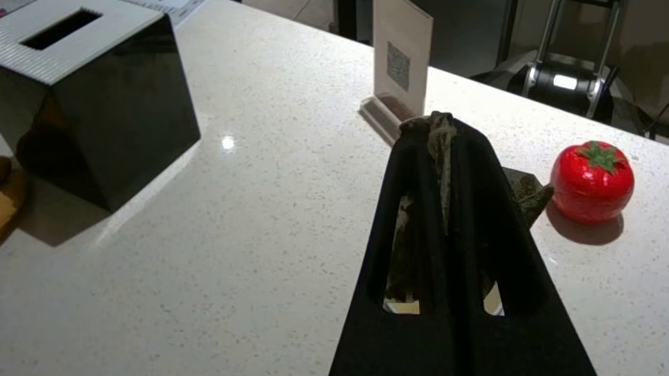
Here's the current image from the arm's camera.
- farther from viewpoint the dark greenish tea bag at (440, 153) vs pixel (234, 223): pixel (234, 223)
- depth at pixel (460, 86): 68.0 centimetres
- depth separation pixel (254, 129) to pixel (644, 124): 93.3 centimetres
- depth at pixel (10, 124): 55.0 centimetres
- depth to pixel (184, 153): 62.2 centimetres
